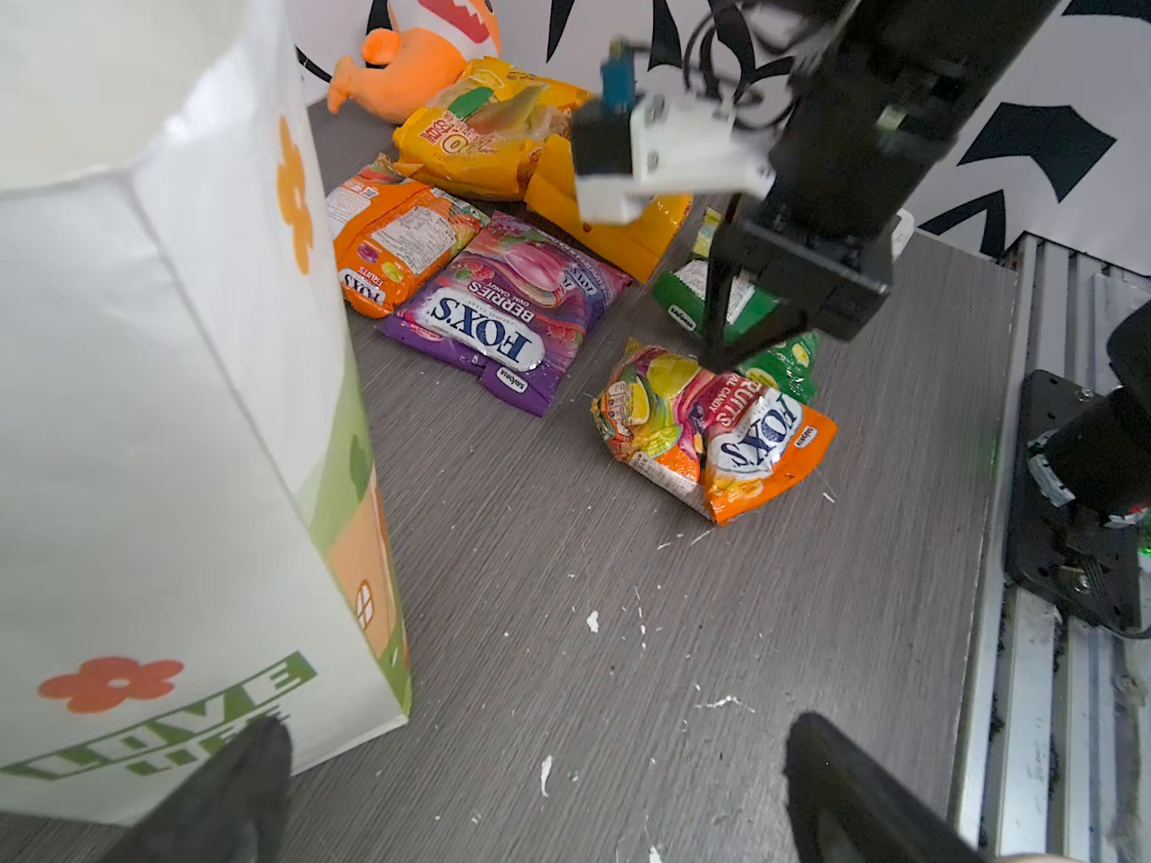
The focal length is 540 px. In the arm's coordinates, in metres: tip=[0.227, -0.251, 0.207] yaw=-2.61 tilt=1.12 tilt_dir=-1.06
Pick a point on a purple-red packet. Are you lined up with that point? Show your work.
Purple-red packet: pixel (504, 313)
Going straight down, the gripper lands at: (502, 838)
Error right in the picture ≈ -0.006 m
Error up in the picture ≈ 0.294 m
Picture right, in the arm's axes = (cos(yaw), sin(yaw)) = (cos(-2.61), sin(-2.61)) = (-0.862, -0.507)
Picture up, in the arm's axes = (-sin(yaw), cos(yaw)) = (0.507, -0.862)
Move = error right × picture right + error up × picture up = -0.006 × (-0.862, -0.507) + 0.294 × (0.507, -0.862) = (0.154, -0.250) m
New position = tip + move = (0.227, -0.251) + (0.154, -0.250) = (0.381, -0.501) m
Length of the move = √(0.154² + (-0.250)²) = 0.294 m
Lined up (within 0.02 m)? 0.294 ≥ 0.02, so no
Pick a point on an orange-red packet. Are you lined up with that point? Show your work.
Orange-red packet: pixel (719, 438)
Going straight down, the gripper lands at: (502, 838)
Error right in the picture ≈ 0.130 m
Error up in the picture ≈ 0.189 m
Picture right, in the arm's axes = (cos(yaw), sin(yaw)) = (cos(-2.61), sin(-2.61)) = (-0.862, -0.507)
Picture up, in the arm's axes = (-sin(yaw), cos(yaw)) = (0.507, -0.862)
Move = error right × picture right + error up × picture up = 0.130 × (-0.862, -0.507) + 0.189 × (0.507, -0.862) = (-0.016, -0.229) m
New position = tip + move = (0.227, -0.251) + (-0.016, -0.229) = (0.211, -0.480) m
Length of the move = √((-0.016)² + (-0.229)²) = 0.230 m
Lined up (within 0.02 m)? 0.230 ≥ 0.02, so no
